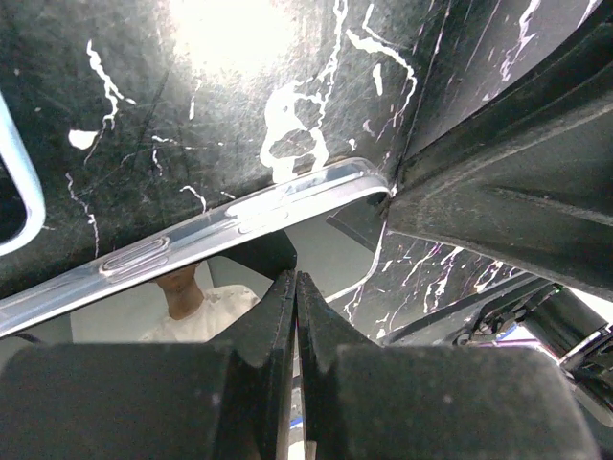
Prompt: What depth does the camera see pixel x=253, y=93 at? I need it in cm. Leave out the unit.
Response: 10.8

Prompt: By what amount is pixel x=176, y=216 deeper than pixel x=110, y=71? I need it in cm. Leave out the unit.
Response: 3.6

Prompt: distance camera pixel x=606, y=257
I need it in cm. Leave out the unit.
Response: 11.3

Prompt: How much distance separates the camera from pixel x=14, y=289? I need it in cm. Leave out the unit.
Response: 11.3

